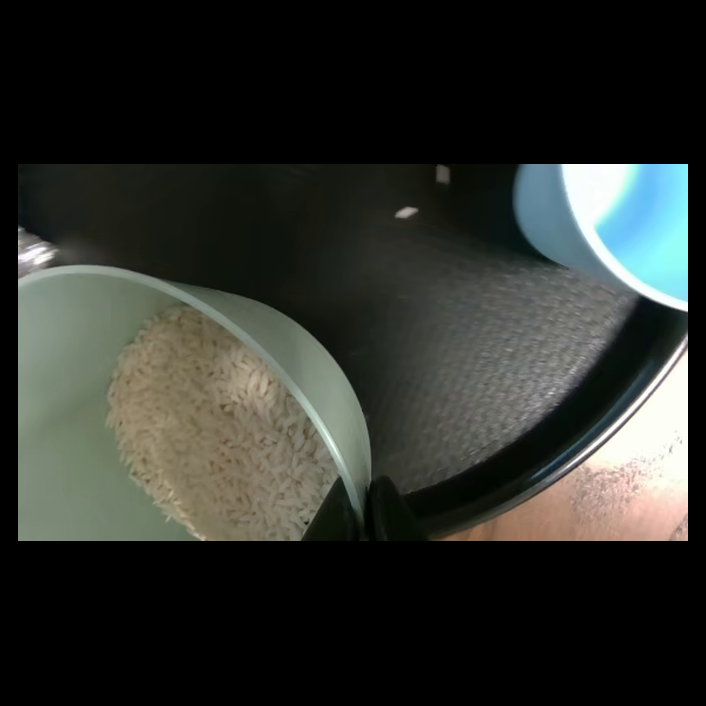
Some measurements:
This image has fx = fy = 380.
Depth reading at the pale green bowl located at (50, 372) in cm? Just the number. 11.1
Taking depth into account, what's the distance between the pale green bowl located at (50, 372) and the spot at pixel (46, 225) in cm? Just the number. 15.6
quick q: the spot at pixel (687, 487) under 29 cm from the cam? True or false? true
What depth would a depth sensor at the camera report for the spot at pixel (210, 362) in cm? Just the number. 11.2
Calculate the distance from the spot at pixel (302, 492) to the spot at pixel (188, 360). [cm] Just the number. 5.1
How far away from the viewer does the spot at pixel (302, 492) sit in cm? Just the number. 10.9
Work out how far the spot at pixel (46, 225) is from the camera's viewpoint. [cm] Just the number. 21.8
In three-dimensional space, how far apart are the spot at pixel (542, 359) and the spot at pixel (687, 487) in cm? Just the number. 8.1
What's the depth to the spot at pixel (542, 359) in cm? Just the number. 16.1
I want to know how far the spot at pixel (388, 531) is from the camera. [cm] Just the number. 6.4
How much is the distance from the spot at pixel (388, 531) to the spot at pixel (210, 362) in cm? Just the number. 7.2
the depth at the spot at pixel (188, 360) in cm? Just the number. 11.4
